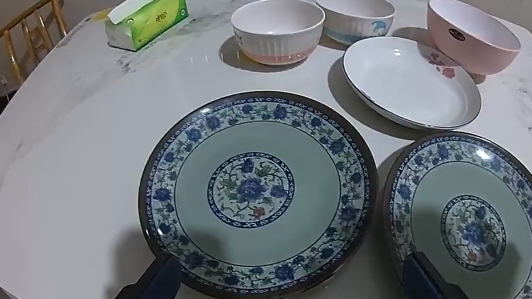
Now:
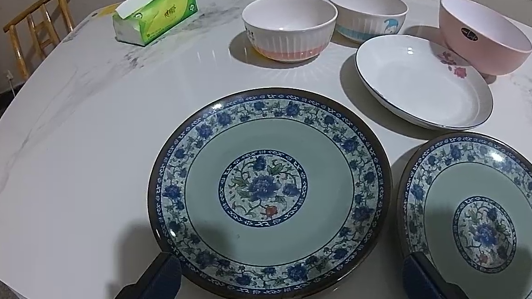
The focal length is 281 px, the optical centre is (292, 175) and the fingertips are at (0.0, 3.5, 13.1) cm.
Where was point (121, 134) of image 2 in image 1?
[113, 139]
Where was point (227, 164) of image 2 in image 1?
[215, 166]
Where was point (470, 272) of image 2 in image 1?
[459, 271]
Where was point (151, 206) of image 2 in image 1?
[142, 209]
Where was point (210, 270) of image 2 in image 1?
[199, 270]
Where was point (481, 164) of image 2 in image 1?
[469, 163]
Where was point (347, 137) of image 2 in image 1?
[334, 139]
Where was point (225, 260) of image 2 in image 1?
[213, 260]
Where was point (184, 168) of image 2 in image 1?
[174, 171]
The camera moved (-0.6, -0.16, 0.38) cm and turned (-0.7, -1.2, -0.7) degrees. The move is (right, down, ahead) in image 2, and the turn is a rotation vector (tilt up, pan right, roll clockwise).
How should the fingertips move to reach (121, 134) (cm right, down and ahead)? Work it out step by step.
In image 1: (113, 139)
Lens distortion: too large to triangulate
Depth ≈ 27.6 cm
Right of the camera ≈ -19.5 cm
Down from the camera ≈ -4.7 cm
From the fingertips = (right, down, depth) - fingertips = (-19.5, -4.7, 27.6) - (0.0, 3.5, 13.1) = (-19.5, -8.2, 14.5) cm
Would the fingertips close on that exact spot? no
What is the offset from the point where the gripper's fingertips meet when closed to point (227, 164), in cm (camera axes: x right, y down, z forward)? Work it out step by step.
In image 1: (215, 166)
Lens distortion: small
With the camera's turn undone = (215, 166) rotated by (0.7, 1.2, 0.7) degrees = (221, 162)
Disparity in x = 221 - 227 = -6 px, too small to triangulate
Depth ≈ 24.3 cm
Right of the camera ≈ -5.8 cm
Down from the camera ≈ -1.0 cm
From the fingertips = (right, down, depth) - fingertips = (-5.8, -1.0, 24.3) - (0.0, 3.5, 13.1) = (-5.8, -4.5, 11.2) cm
Would the fingertips close on that exact spot? no
